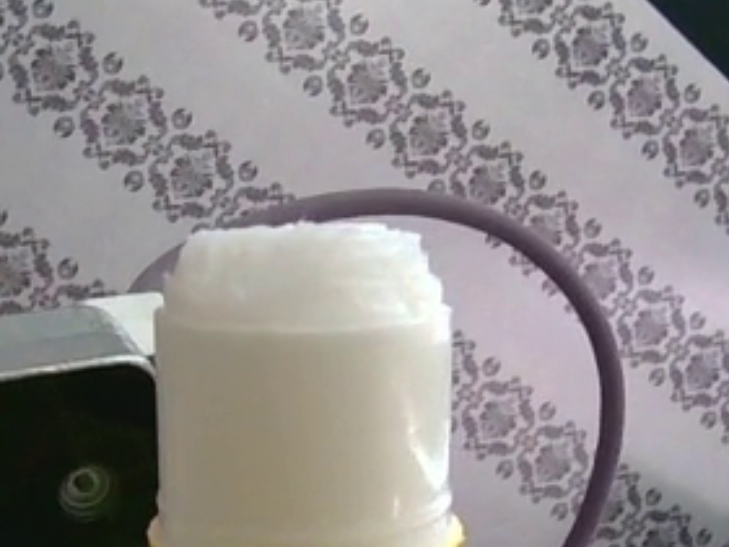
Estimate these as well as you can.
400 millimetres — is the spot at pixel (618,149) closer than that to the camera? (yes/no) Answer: no
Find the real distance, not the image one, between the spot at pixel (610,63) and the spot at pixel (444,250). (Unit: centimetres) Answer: 19.4 centimetres
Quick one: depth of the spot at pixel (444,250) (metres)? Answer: 0.785 metres
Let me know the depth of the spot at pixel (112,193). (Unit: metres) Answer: 0.725 metres
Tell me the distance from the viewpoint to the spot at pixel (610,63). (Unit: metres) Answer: 0.818 metres
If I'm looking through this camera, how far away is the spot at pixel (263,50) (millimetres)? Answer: 752 millimetres
